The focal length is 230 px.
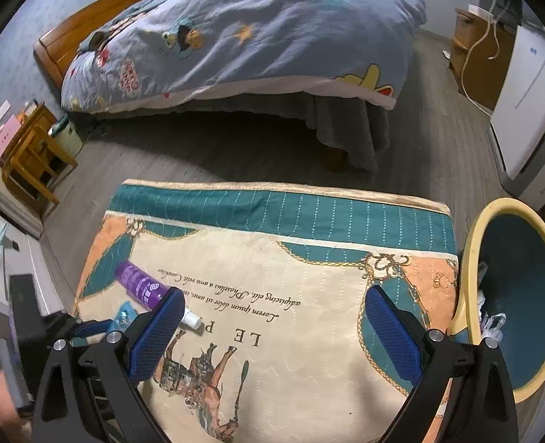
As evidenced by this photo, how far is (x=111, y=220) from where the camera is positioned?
303mm

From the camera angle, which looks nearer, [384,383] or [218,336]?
[384,383]

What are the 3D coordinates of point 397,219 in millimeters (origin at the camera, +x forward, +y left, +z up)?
(219, -136, 3)

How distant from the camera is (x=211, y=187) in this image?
28.4cm

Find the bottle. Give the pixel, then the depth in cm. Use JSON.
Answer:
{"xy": [141, 283], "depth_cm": 20.9}

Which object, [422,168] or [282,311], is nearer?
[282,311]

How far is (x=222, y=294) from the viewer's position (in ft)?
0.721

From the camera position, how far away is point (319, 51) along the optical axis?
0.243 m

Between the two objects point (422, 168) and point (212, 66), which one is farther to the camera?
point (422, 168)

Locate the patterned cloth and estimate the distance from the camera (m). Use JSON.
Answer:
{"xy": [296, 336], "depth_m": 0.187}

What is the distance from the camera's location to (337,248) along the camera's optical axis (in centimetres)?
22.0

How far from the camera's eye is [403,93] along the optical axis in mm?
725

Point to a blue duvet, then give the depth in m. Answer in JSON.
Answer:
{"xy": [259, 44], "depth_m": 0.290}

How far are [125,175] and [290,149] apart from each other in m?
0.642

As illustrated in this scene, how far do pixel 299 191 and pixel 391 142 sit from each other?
1.688ft

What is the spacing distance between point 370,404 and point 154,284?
0.818 ft

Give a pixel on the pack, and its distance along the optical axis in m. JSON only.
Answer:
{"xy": [126, 314], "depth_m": 0.210}

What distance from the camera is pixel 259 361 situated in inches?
7.11

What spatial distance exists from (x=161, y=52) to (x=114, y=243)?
510mm

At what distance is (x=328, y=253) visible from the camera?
0.723 feet

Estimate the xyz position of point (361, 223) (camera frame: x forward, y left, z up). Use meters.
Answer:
(0.227, -0.095, -0.002)

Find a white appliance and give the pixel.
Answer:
(526,109)
